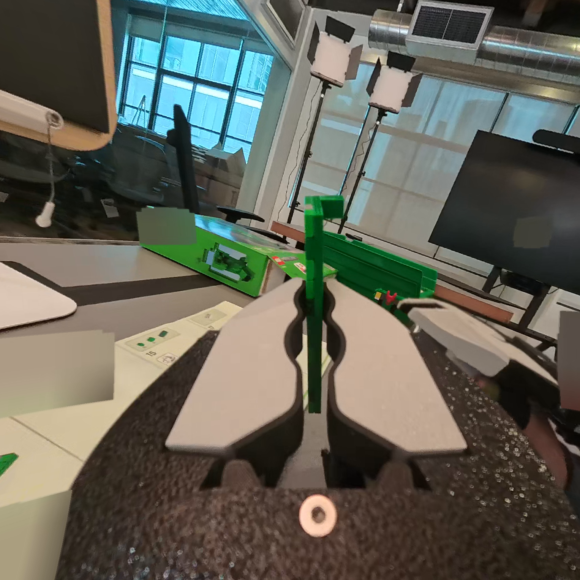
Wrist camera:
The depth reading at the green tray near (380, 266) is 0.6 meters.
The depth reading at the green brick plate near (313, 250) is 0.1 meters.
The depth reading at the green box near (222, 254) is 0.5 meters.
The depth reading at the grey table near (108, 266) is 0.5 meters.
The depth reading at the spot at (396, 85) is 1.9 meters.
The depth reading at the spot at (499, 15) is 3.0 meters.
